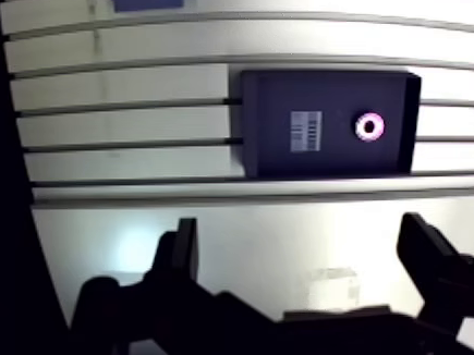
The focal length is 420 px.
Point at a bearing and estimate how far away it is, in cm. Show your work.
Pixel: (368, 126)
Opposite edges: (369, 112), (369, 141)
Apparent span = 141 - 112 = 29 px
Physical span ≈ 3.4 cm
Distance = focal length × physical span / apparent span = 420 × 3.4 / 29 = 49.2 cm
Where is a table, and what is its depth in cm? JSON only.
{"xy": [128, 87], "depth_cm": 47.4}
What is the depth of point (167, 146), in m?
0.508
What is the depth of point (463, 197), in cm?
52.5
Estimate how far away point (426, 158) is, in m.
0.512
